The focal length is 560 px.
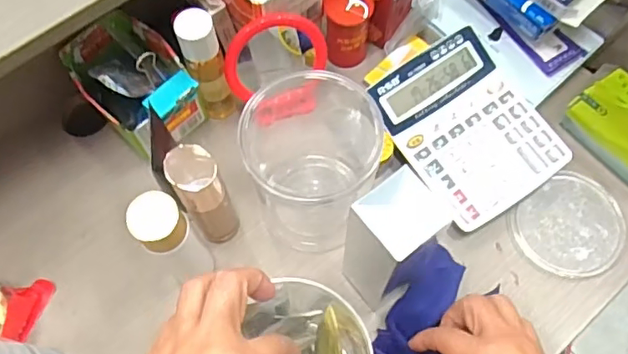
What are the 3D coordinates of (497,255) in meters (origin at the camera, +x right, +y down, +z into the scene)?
(0.180, 0.077, 0.547)

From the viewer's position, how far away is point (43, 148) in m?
0.606

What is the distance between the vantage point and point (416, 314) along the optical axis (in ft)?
1.636

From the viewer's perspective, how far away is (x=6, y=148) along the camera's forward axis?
1.947 ft

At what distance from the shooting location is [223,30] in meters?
0.572

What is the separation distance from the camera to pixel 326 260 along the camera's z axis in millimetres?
545

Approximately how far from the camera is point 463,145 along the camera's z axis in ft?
1.836

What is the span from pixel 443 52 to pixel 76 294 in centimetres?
43.7

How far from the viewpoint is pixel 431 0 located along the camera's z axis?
0.604 metres

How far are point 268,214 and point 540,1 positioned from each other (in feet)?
1.145

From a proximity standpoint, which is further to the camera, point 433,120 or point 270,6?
point 433,120

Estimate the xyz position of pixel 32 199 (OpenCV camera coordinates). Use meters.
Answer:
(-0.292, 0.023, 0.581)

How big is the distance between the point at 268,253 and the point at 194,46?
208 millimetres

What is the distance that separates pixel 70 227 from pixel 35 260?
0.046m

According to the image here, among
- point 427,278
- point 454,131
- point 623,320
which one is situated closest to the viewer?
point 427,278

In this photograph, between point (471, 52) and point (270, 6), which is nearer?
point (270, 6)

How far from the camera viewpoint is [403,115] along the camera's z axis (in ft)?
1.868

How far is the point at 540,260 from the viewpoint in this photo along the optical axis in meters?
0.545

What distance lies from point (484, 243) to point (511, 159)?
0.286 ft

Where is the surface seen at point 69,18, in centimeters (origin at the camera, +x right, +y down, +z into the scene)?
(-19.3, -12.5, 44.0)

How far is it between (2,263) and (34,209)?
0.198ft

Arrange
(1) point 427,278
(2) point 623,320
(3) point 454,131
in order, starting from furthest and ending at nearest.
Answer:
(2) point 623,320, (3) point 454,131, (1) point 427,278

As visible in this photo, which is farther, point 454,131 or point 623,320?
point 623,320
